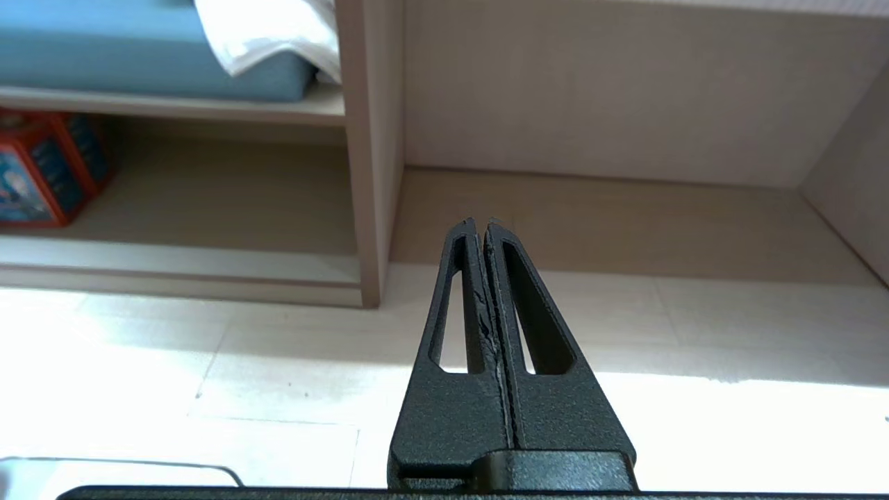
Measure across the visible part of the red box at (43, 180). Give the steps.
Real size ≈ 21.3 cm
Edge pixels: (43, 119), (43, 226)
Size in pixels = 226 - 119 = 107 px
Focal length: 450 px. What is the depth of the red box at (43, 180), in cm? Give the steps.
Depth = focal length · real size / size in pixels = 450 · 21.3 / 107 = 89.6 cm
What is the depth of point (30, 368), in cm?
78.3
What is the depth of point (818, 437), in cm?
76.7
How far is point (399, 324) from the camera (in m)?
0.893
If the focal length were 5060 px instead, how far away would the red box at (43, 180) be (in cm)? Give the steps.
Depth = focal length · real size / size in pixels = 5060 · 21.3 / 107 = 1007.3 cm
